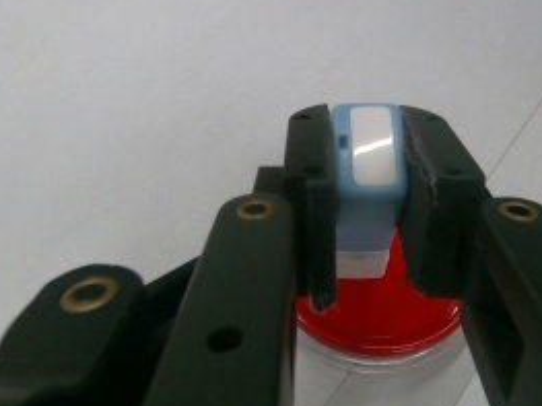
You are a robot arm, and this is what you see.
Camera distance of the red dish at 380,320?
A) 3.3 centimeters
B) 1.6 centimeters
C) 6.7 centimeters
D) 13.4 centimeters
D) 13.4 centimeters

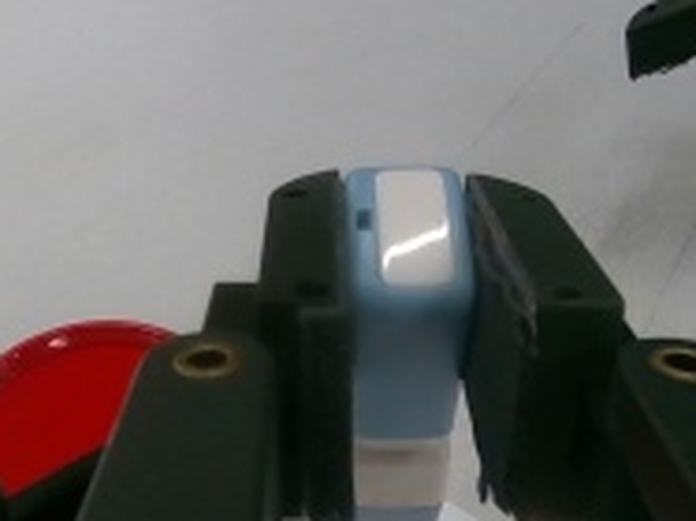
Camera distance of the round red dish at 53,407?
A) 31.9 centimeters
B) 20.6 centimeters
B) 20.6 centimeters

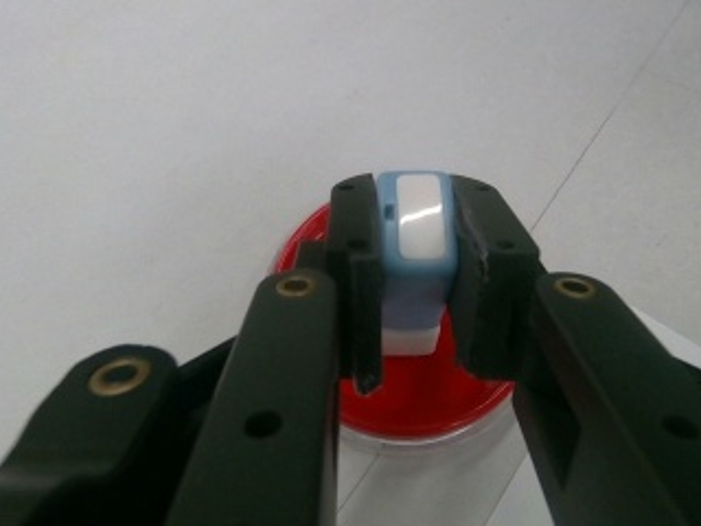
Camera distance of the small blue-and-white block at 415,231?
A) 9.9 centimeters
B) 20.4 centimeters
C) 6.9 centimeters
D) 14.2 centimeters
A) 9.9 centimeters

